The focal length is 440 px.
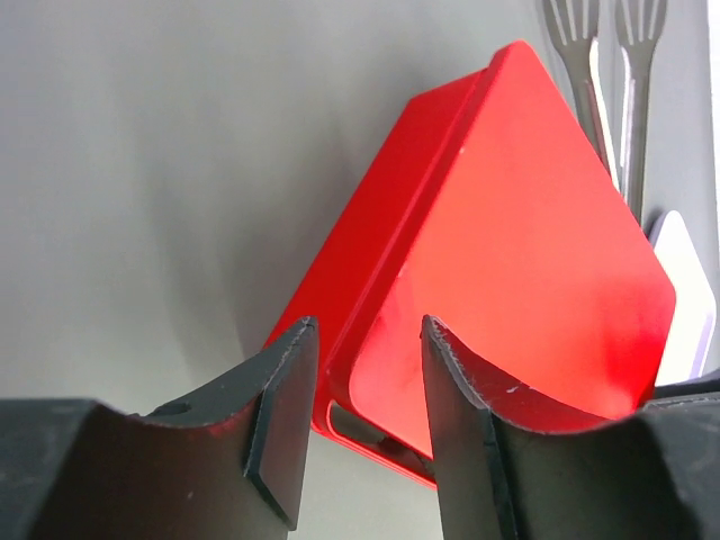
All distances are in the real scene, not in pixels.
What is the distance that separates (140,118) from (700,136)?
2.197ft

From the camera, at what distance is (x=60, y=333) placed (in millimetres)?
163

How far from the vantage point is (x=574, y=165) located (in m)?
0.243

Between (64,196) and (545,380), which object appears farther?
(545,380)

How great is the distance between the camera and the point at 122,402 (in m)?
0.176

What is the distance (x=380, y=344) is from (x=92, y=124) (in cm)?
13.8

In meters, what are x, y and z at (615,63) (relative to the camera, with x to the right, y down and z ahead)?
(0.239, -0.198, 0.415)

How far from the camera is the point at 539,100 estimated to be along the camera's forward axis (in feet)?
0.731

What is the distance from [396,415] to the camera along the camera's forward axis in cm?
16.8

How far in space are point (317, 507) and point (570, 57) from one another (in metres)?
0.370

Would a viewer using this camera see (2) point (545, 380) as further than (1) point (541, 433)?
Yes

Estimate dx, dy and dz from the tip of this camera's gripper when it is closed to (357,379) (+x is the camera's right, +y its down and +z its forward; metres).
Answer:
(-0.004, 0.020, 0.008)

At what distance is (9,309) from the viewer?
0.154 m

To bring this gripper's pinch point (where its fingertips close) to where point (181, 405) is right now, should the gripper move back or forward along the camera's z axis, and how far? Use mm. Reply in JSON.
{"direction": "back", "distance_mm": 74}

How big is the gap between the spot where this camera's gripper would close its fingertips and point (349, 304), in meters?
0.027

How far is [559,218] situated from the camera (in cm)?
23.5

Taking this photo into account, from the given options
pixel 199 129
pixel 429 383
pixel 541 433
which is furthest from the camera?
pixel 199 129

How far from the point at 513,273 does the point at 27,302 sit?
0.201m

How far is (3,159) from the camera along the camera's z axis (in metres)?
0.151

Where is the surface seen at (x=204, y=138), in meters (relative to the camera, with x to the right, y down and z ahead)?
(-0.071, -0.058, 0.191)

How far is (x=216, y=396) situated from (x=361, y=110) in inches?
7.70

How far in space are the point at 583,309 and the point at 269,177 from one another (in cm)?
18.9

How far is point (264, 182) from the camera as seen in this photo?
20.9 centimetres

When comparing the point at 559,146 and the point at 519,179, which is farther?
the point at 559,146

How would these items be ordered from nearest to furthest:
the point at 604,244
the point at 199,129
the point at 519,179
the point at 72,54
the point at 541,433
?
the point at 541,433 < the point at 72,54 < the point at 199,129 < the point at 519,179 < the point at 604,244

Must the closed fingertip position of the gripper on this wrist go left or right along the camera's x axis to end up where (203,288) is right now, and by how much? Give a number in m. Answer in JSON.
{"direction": "left", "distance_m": 0.073}

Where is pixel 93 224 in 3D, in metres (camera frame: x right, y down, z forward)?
(-0.105, -0.018, 0.168)
